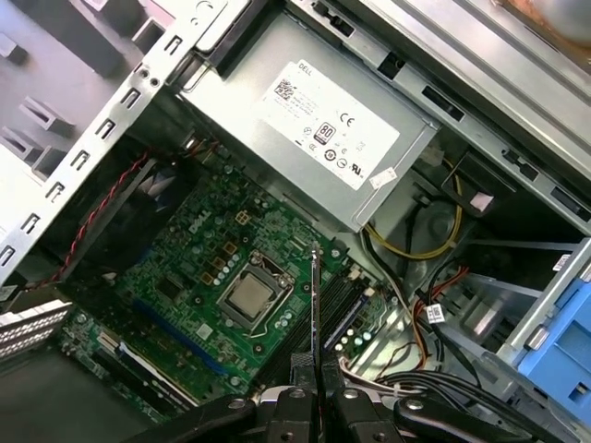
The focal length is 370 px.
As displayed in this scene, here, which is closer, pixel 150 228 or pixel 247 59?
pixel 247 59

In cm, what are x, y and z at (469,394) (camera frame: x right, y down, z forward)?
(13.0, 12.5, 26.9)

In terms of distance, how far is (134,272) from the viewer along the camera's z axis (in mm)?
355

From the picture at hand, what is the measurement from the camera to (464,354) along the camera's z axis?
0.912ft

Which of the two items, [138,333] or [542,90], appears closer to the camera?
[138,333]

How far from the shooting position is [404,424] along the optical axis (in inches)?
3.83

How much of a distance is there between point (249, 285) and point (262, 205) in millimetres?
77

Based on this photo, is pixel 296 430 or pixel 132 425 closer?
pixel 296 430

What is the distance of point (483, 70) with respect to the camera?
36.9cm

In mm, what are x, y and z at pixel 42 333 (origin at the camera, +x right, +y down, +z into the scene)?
(-226, 98, 327)

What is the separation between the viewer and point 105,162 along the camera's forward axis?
0.700 ft

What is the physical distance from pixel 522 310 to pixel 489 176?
0.13 meters

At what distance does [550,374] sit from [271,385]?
230 mm

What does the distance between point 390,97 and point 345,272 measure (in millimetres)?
177

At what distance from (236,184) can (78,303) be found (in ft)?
0.55

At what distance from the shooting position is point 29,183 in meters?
0.37

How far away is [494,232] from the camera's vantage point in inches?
13.50

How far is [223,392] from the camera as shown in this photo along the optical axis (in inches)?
13.67

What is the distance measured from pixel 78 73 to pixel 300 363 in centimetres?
37.7

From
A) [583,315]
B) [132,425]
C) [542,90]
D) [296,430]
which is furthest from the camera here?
[542,90]

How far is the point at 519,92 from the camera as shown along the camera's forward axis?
369mm

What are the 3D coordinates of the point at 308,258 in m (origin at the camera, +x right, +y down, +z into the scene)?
(0.015, 0.032, 0.354)

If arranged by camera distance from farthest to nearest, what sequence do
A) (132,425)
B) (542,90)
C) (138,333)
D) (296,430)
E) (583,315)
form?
(542,90) → (132,425) → (138,333) → (583,315) → (296,430)
